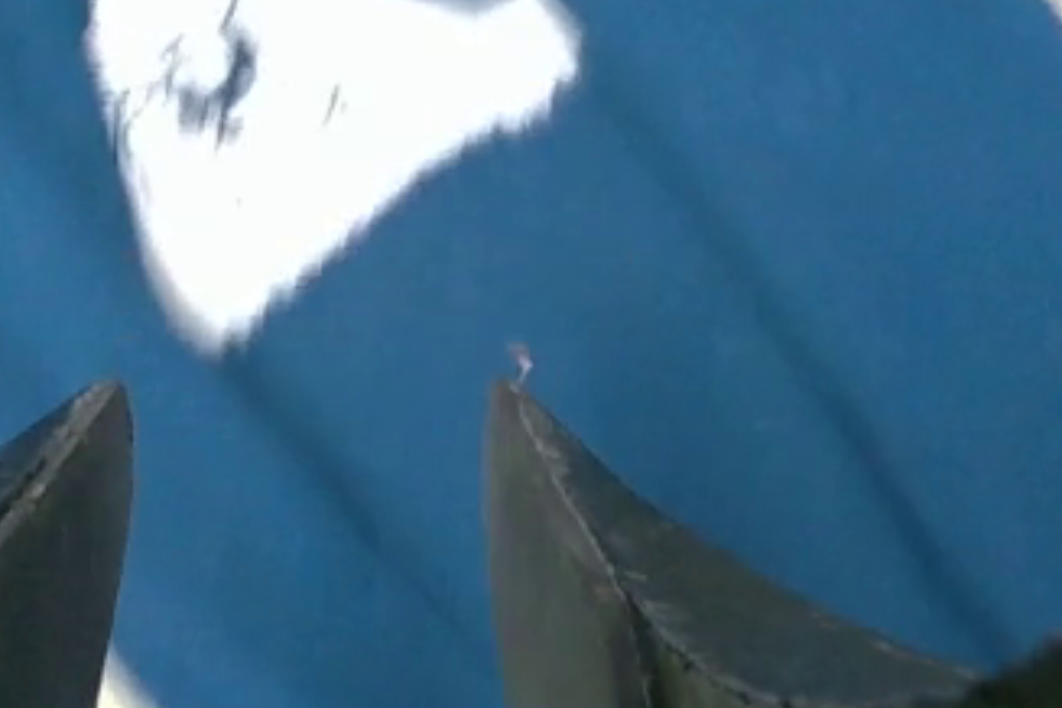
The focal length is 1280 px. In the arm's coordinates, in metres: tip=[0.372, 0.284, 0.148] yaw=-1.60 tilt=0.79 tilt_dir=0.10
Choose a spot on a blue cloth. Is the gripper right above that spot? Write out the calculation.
Blue cloth: at (846, 261)
Where the gripper would land: (408, 282)
Gap right in the image ≈ 0.091 m
Gap up in the image ≈ 0.007 m
Image right, in the arm's axes = (cos(yaw), sin(yaw)) = (cos(-1.60), sin(-1.60)) = (-0.029, -1.000)
Image up, in the arm's axes = (-sin(yaw), cos(yaw)) = (1.000, -0.029)
Move = gap right * image right + gap up * image up = 0.091 * (-0.029, -1.000) + 0.007 * (1.000, -0.029) = (0.004, -0.091) m
New position = tip + move = (0.372, 0.284) + (0.004, -0.091) = (0.376, 0.193) m
Length of the move = sqrt(0.004^2 + (-0.091)^2) = 0.091 m
Lined up (within 0.02 m)? 0.091 >= 0.02, so no
